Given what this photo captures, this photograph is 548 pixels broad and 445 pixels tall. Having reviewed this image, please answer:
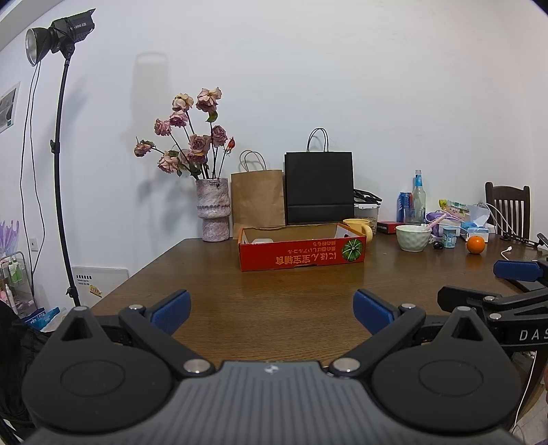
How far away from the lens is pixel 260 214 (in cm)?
98.3

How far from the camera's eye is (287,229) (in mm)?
846

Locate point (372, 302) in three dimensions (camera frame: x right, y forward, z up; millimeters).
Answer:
(50, 118, -37)

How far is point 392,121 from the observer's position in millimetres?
980

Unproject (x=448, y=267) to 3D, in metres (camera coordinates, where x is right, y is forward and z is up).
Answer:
(0.453, 0.541, -0.102)

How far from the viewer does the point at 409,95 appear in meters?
0.955

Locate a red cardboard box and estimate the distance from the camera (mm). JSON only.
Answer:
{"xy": [301, 255], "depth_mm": 629}

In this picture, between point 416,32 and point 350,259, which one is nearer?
point 350,259

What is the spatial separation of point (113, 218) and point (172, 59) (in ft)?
2.660

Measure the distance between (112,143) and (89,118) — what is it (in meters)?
0.235

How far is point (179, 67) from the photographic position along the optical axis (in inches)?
37.14

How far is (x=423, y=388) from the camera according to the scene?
0.144 feet

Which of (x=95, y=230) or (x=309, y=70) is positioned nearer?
(x=309, y=70)

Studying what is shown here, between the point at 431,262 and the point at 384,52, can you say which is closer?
the point at 431,262

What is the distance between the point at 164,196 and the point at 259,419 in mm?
1128

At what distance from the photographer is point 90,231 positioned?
1.079m

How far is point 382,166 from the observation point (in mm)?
1020

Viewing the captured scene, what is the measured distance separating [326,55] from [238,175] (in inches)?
26.50
